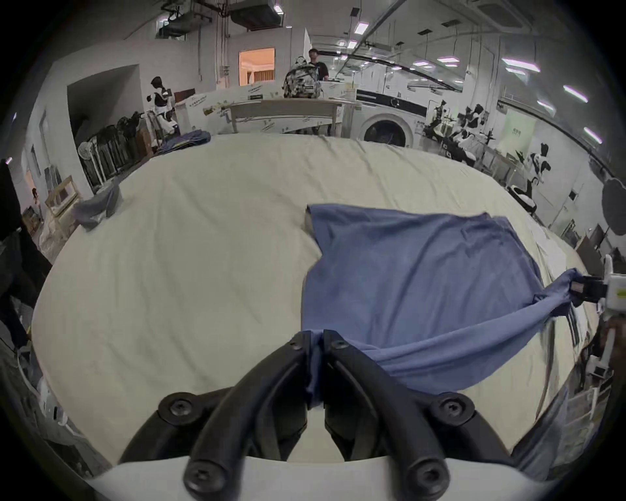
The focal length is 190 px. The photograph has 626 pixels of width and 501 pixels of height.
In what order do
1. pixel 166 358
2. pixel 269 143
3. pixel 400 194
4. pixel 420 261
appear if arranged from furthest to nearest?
1. pixel 269 143
2. pixel 400 194
3. pixel 420 261
4. pixel 166 358

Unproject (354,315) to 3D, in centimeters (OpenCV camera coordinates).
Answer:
(4.9, 7.7, 20.9)

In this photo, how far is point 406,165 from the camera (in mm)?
570

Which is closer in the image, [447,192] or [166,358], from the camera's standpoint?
[166,358]

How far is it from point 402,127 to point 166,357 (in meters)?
1.671

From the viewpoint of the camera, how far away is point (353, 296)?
22.6cm

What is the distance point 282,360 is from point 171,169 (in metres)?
0.659

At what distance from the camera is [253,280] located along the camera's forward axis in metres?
0.231

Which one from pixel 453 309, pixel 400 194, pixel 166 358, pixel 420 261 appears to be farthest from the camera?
pixel 400 194

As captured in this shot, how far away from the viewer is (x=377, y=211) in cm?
33.7

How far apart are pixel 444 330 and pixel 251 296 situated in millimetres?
261

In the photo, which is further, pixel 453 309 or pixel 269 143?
pixel 269 143

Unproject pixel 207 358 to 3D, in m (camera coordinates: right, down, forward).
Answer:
(-0.116, 0.119, 0.161)

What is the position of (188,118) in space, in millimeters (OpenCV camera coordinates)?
(-1135, -1215, 1155)

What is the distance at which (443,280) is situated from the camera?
25.0 cm

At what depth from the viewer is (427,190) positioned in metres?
0.449

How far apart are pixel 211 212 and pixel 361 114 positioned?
51.19 inches

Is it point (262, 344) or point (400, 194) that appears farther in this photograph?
point (400, 194)

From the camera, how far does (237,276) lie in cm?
23.3

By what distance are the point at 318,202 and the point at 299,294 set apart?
0.200 meters

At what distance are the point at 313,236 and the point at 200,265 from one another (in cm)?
17.8

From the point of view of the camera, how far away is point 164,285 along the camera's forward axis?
0.681ft

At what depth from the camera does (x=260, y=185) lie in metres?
0.386
